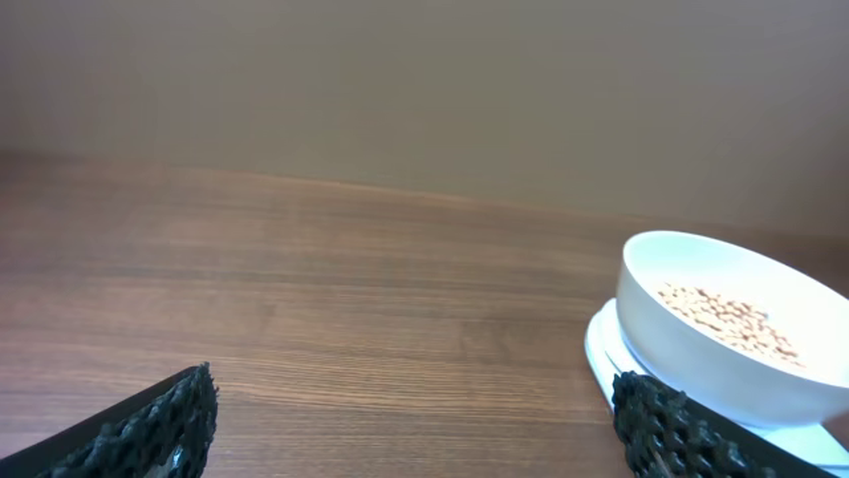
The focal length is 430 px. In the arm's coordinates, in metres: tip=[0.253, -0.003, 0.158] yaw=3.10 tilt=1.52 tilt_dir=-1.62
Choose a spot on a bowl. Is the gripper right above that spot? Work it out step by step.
Bowl: pixel (736, 331)
Where the gripper would land: below the picture
Offset right in the picture ≈ 0.266 m
Offset up in the picture ≈ 0.196 m
Picture right, in the arm's axes = (cos(yaw), sin(yaw)) = (cos(3.10), sin(3.10)) = (-0.999, 0.042)
Picture up, in the arm's axes = (-sin(yaw), cos(yaw)) = (-0.042, -0.999)
Move = offset right × picture right + offset up × picture up = 0.266 × (-0.999, 0.042) + 0.196 × (-0.042, -0.999) = (-0.274, -0.185) m
New position = tip + move = (0.253, -0.003) + (-0.274, -0.185) = (-0.021, -0.188) m
Length of the move = √((-0.274)² + (-0.185)²) = 0.331 m
Lined up (within 0.02 m)? 0.331 ≥ 0.02, so no
